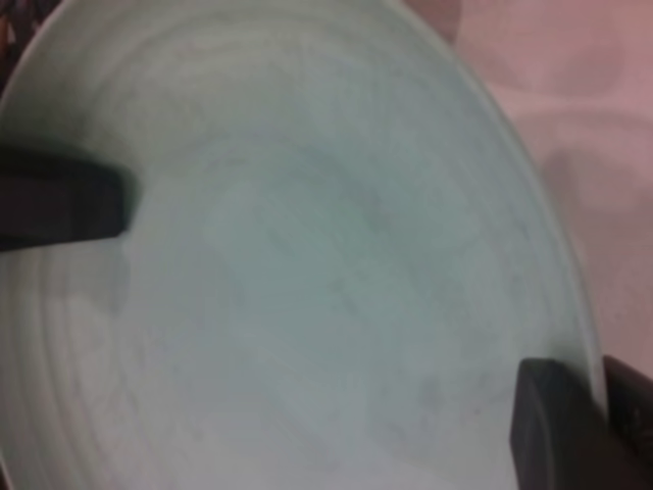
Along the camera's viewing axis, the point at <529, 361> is 12.2cm out.
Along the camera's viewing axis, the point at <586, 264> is 24.1cm out.
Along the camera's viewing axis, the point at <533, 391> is 11.2cm out.
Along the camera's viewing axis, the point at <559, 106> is 25.9cm out.
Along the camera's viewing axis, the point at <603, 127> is 24.4cm out.
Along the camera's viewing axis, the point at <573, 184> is 24.9cm out.
